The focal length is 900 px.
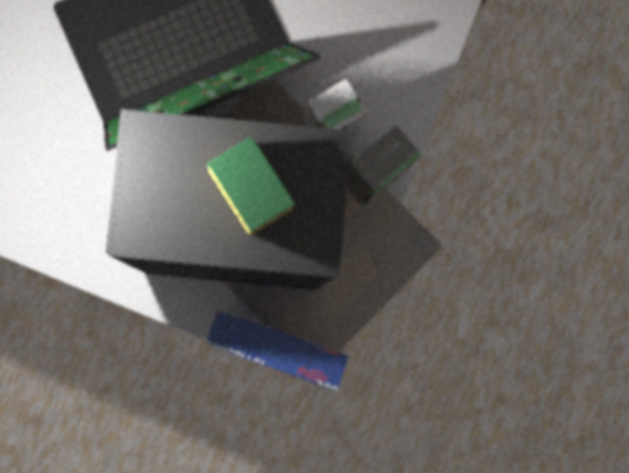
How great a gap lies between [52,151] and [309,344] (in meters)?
0.62

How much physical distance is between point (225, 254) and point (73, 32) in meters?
0.65

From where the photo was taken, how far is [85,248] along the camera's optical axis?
152.9 cm

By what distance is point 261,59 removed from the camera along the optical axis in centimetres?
152.2

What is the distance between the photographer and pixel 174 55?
5.120 feet

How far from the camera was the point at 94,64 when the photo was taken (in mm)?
1550

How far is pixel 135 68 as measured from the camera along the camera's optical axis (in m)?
1.55

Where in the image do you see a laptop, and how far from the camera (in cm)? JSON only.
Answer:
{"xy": [178, 34], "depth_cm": 156.5}

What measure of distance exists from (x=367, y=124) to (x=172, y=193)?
0.54m

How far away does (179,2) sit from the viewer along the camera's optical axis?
1572 millimetres

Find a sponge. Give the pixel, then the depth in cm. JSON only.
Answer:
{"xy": [250, 185], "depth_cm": 111.3}

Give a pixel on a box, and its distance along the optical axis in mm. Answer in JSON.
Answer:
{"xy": [381, 165], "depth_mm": 1400}

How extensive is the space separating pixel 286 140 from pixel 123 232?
0.24 metres

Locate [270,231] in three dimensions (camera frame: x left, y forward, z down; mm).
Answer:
(58, 1149, -7)

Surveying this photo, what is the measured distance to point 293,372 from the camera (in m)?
1.24

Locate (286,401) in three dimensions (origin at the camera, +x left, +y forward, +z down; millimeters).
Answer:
(79, 2422, 442)

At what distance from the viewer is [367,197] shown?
4.820 ft
